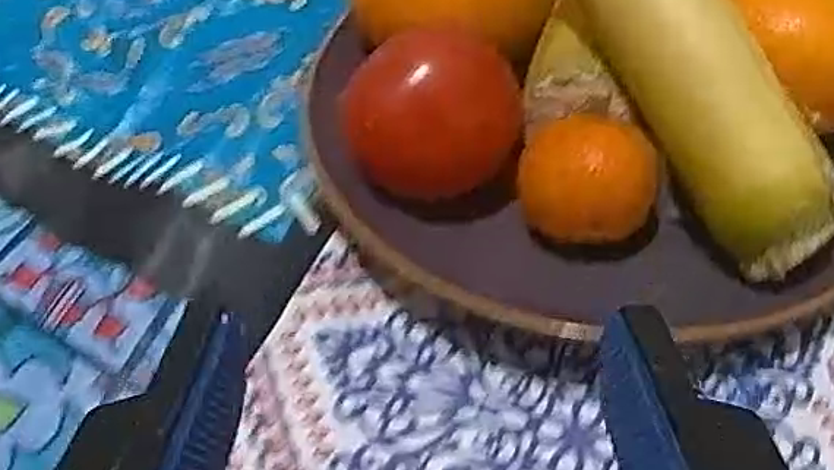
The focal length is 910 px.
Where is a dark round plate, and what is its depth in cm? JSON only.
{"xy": [486, 270], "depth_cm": 23.2}
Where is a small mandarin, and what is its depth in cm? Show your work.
Location: (584, 177)
Edge pixels: (512, 180), (663, 180)
Size in pixels = 663 − 512 = 151 px
Actual size ≈ 3.9 cm
Depth = focal length × actual size ÷ size in pixels = 910 × 3.9 ÷ 151 = 23.5 cm
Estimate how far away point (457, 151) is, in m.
0.23
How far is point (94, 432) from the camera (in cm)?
8.9
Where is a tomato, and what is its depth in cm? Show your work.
Location: (430, 112)
Edge pixels: (340, 123), (520, 109)
Size in pixels = √((520 − 340)² + (123 − 109)²) = 181 px
Actual size ≈ 4.8 cm
Depth = focal length × actual size ÷ size in pixels = 910 × 4.8 ÷ 181 = 24.1 cm
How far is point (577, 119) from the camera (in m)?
0.23
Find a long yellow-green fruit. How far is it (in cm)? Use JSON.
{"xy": [686, 79], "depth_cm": 22.0}
